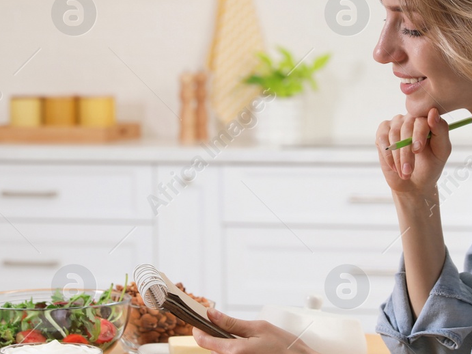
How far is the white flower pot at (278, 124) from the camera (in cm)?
332.0
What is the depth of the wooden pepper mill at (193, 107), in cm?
354.5
